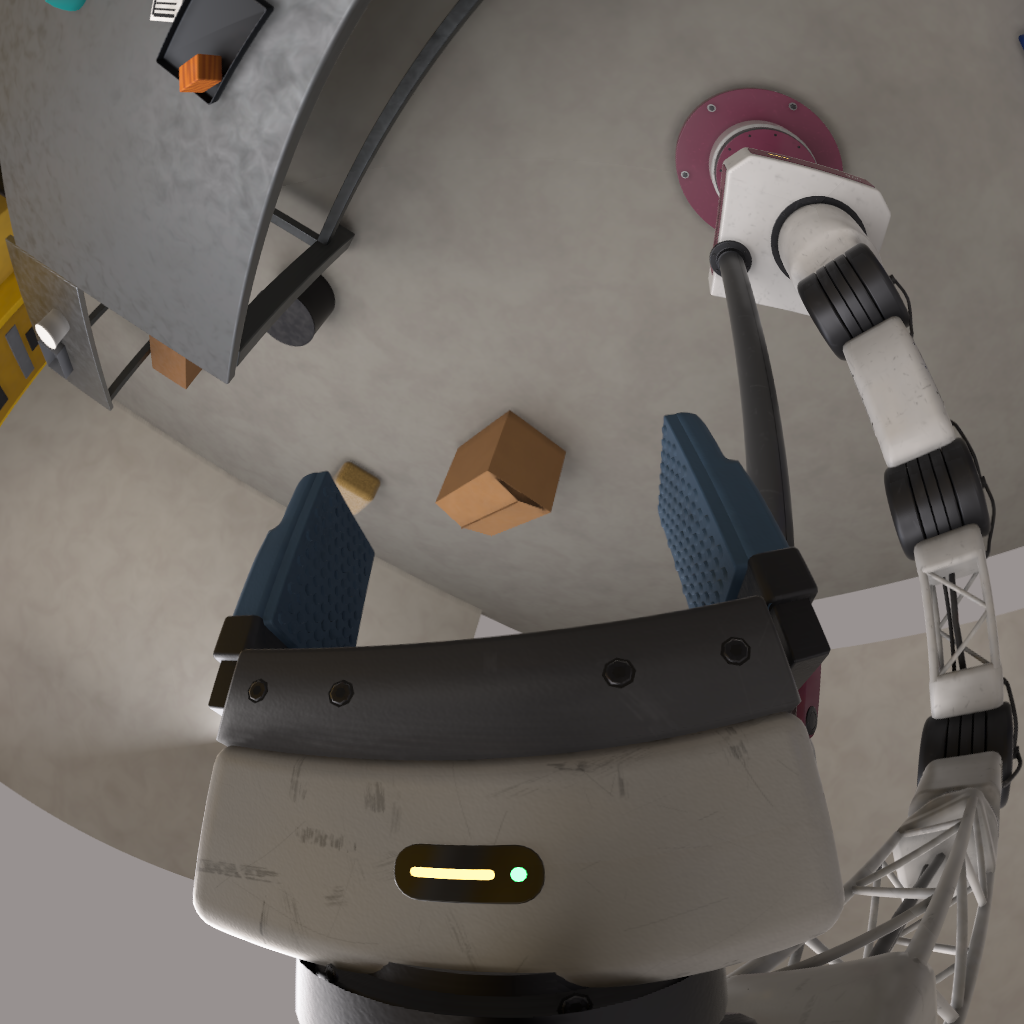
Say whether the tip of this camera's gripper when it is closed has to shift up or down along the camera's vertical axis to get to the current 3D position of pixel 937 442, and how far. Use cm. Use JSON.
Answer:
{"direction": "up", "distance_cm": 8.2}

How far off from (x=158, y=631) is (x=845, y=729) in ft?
23.306

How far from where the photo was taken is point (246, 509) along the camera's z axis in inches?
167.31

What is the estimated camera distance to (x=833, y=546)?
2538 mm

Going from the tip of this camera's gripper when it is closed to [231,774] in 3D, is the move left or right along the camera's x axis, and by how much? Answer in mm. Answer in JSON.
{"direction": "left", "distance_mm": 42}

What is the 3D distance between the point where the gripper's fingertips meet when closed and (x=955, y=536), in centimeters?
58.2

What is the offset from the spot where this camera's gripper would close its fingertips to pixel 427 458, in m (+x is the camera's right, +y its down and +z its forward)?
(-0.566, -0.354, 2.850)

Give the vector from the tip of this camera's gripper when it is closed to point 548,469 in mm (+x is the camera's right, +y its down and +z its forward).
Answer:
(200, -223, 2281)

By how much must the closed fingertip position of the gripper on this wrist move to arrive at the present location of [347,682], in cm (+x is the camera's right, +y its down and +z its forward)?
(-2.3, 3.4, -6.5)

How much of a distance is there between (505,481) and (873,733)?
456.8 cm

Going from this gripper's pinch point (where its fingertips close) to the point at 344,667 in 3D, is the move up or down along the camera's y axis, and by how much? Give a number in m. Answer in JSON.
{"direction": "down", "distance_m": 0.032}

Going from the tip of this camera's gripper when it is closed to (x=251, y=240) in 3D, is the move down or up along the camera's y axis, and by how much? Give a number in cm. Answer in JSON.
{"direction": "up", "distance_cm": 60.9}

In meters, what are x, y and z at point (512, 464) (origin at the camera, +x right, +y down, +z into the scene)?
(0.003, -0.240, 2.267)

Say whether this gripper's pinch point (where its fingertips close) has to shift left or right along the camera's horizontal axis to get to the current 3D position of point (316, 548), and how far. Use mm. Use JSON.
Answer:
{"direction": "left", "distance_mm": 48}

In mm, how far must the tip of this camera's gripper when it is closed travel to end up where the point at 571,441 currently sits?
2376

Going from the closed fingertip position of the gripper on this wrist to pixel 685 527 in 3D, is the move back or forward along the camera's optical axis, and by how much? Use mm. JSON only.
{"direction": "back", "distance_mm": 24}

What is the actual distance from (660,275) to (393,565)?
174.03 inches

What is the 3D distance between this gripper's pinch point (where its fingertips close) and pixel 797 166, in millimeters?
889

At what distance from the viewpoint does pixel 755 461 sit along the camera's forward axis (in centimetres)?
46.1

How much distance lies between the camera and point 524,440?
7.752ft
